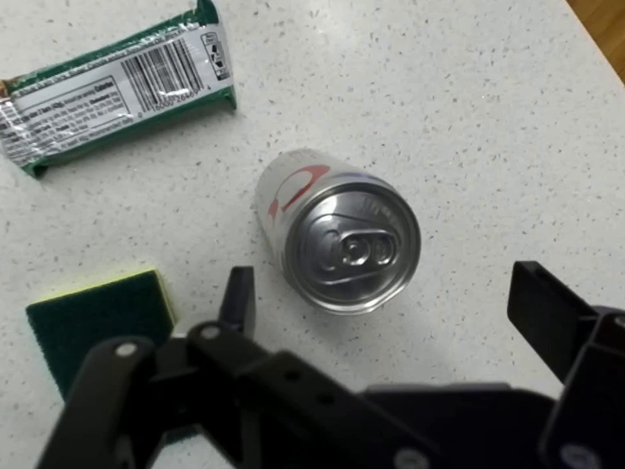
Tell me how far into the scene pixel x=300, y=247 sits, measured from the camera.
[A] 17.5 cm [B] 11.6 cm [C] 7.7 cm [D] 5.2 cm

[A]

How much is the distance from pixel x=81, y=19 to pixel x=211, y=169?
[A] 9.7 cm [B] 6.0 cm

[A]

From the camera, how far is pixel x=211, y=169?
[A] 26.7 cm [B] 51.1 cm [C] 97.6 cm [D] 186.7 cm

[A]

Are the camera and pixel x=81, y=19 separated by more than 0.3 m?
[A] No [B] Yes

[A]

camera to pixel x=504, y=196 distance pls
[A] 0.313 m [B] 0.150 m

[A]

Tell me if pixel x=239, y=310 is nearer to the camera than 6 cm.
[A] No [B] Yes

[A]

